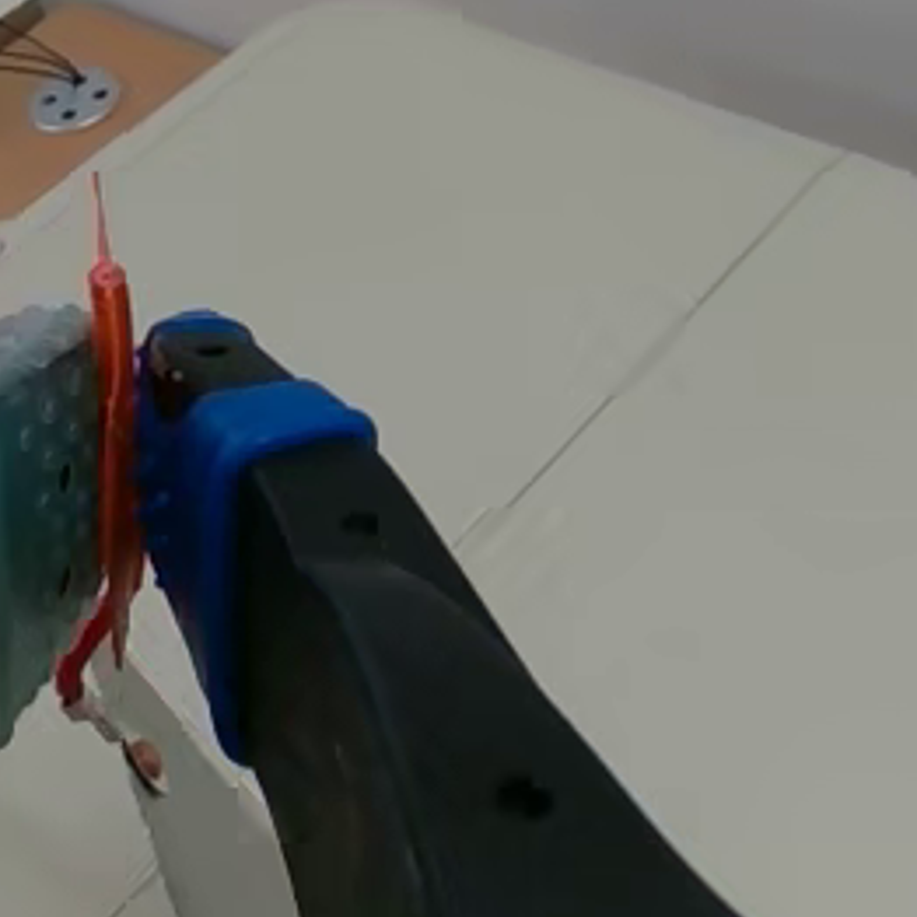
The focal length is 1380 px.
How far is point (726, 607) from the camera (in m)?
0.41
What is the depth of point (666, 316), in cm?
48.5
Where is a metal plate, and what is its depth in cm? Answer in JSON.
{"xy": [64, 110], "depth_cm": 105.7}
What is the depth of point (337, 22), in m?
0.65
